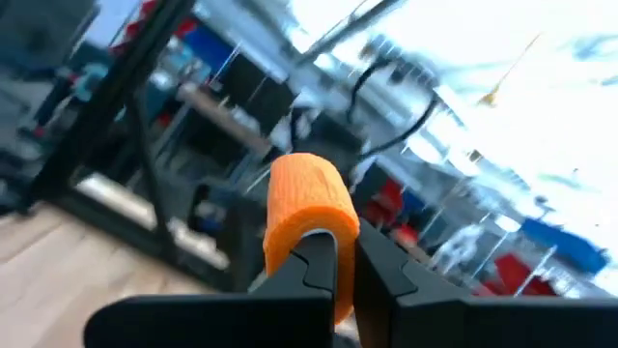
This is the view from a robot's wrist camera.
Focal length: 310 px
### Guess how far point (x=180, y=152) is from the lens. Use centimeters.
about 284.1 centimeters

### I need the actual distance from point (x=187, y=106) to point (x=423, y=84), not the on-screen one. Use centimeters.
about 286.1 centimeters

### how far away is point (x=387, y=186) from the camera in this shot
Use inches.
about 157.0 inches

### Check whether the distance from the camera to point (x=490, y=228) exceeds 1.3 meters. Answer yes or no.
yes

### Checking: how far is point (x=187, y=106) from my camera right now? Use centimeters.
about 223.6 centimeters

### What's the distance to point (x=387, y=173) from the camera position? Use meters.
about 4.007 meters

